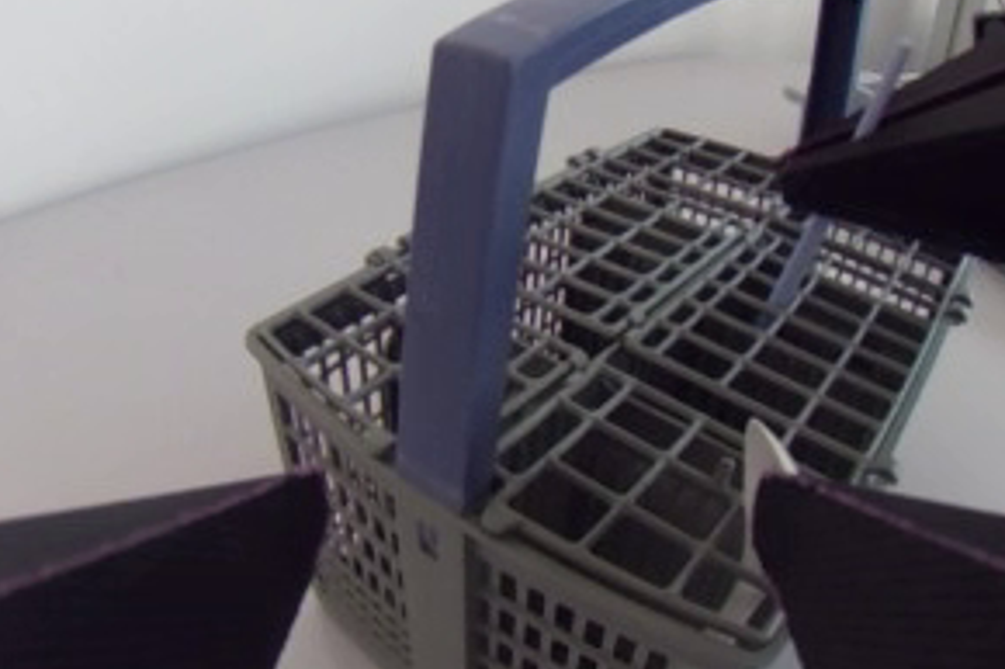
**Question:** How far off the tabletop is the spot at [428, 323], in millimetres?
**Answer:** 157 mm.

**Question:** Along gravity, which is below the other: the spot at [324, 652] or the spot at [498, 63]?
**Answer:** The spot at [324, 652].

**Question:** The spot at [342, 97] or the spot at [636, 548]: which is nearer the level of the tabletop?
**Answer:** The spot at [342, 97].

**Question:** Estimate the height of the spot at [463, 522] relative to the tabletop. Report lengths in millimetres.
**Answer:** 115 mm.

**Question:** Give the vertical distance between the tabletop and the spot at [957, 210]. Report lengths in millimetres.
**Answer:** 170 mm.

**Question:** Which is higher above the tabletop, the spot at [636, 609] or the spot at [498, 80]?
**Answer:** The spot at [498, 80].

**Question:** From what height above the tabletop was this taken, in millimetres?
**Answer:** 237 mm.

